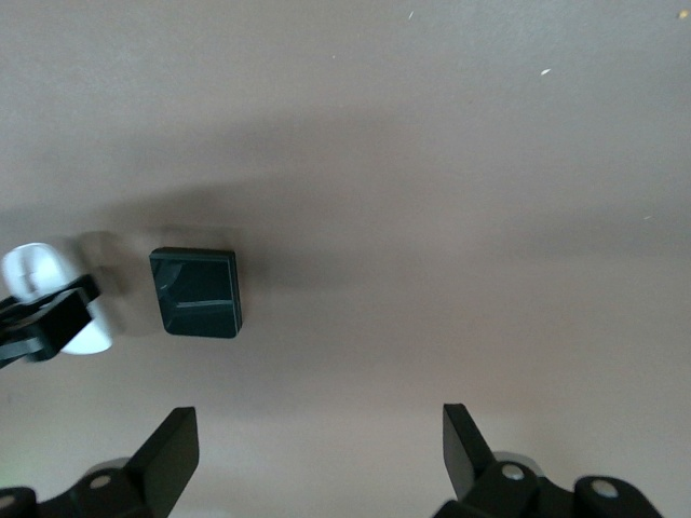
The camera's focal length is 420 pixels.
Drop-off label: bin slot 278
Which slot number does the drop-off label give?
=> Slot 278
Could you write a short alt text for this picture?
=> A small dark tray-like object sits on a plain pale surface near a white object, with black gripper fingers at the bottom edge.
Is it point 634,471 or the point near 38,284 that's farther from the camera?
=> Point 634,471 sits farther back.
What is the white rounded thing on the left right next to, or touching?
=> A black clamp-like part
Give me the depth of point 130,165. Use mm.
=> Maybe 345 mm.
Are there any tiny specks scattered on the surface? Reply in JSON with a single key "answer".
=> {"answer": "yes"}
